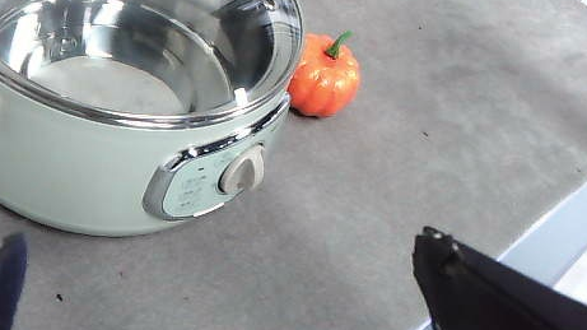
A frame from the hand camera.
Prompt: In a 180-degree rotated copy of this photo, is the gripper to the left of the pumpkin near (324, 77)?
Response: no

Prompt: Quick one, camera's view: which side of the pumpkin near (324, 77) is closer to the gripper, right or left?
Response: left

